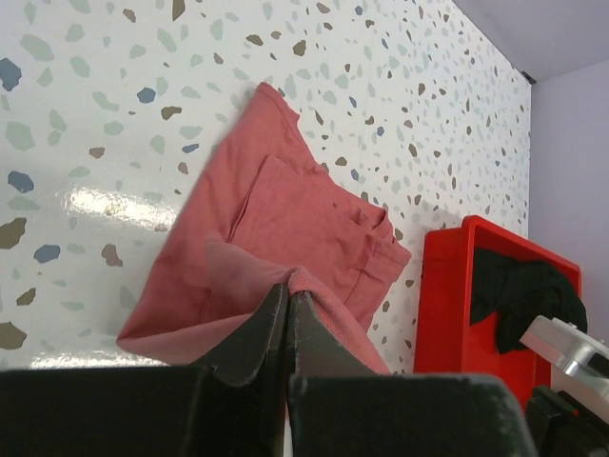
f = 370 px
How much distance separates the camera from the surface at column 54, row 203, in centimeters?
Roughly 26.1cm from the viewpoint.
At what distance from the camera does the surface at column 483, row 272 appear, in centimeters?
The camera is 57.8cm from the surface at column 483, row 272.
Please give distance of the surface at column 430, row 129 from the surface at column 511, row 106. [centimeters]
Somewhere around 31.2cm.
Quick one: depth of the surface at column 350, row 255, in centimeters?
41.6cm, roughly.
